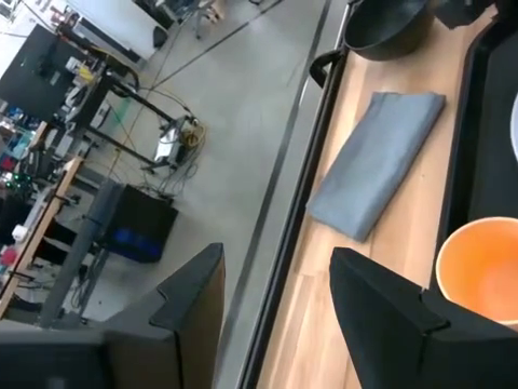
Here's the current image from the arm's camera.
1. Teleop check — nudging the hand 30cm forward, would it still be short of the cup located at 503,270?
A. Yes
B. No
B
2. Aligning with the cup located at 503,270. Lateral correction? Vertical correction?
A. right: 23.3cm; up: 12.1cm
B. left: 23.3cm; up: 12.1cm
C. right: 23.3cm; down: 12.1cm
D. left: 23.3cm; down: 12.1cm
C
